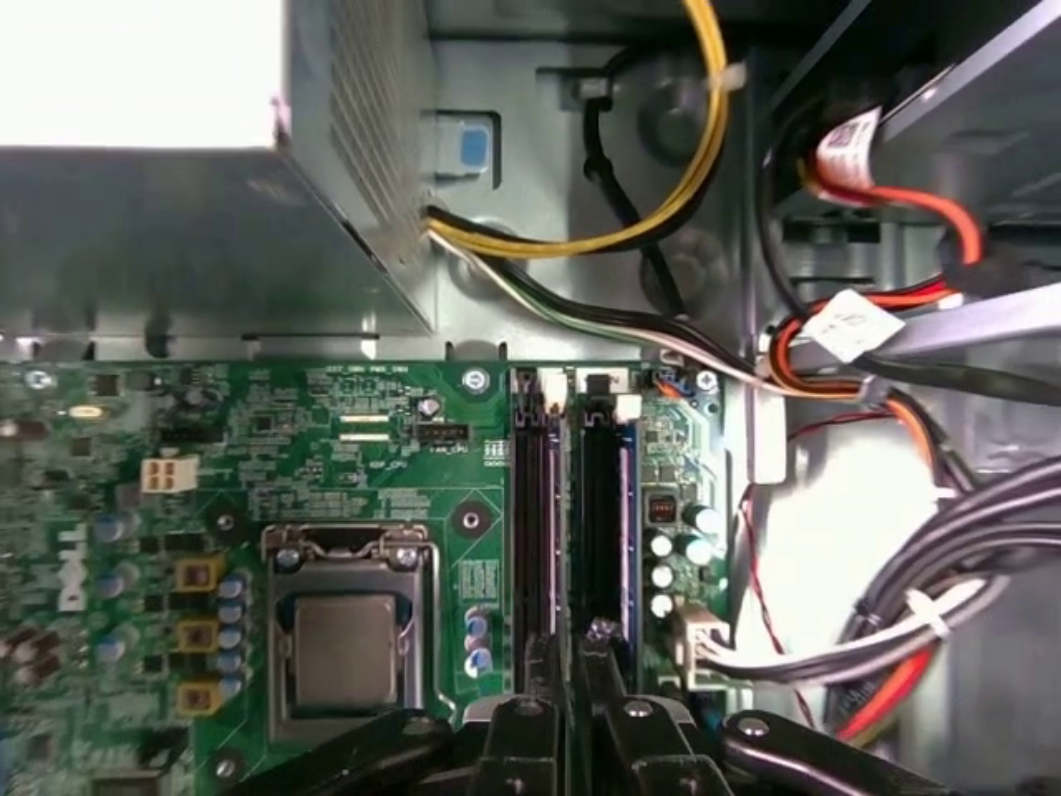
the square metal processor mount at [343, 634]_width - 0.031 m.
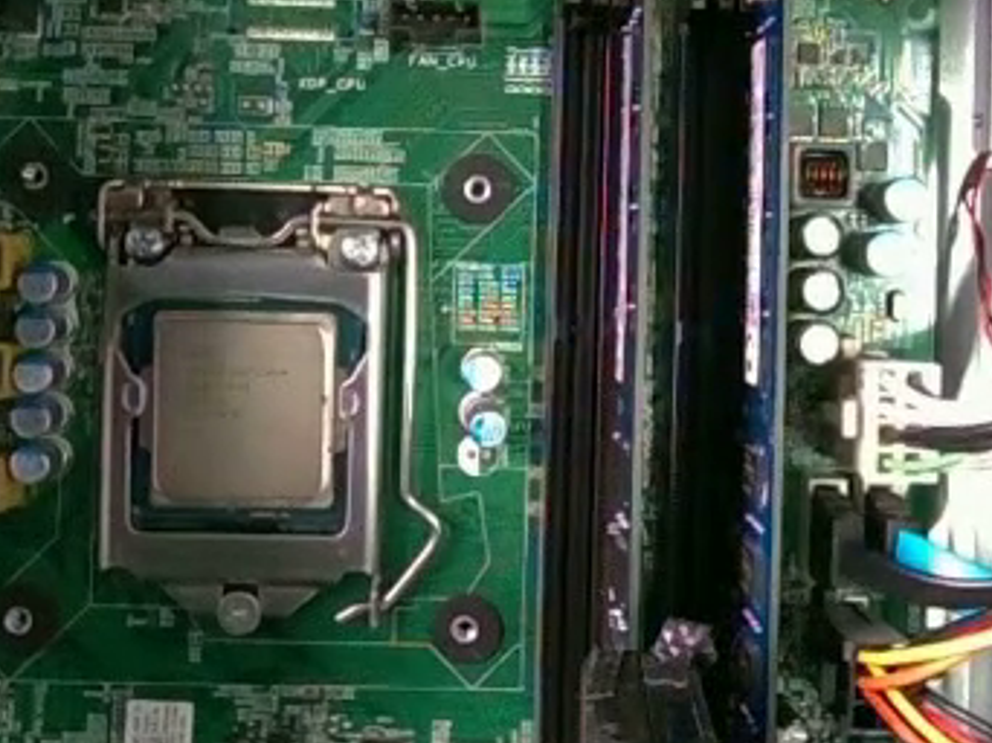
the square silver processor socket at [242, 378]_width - 0.029 m.
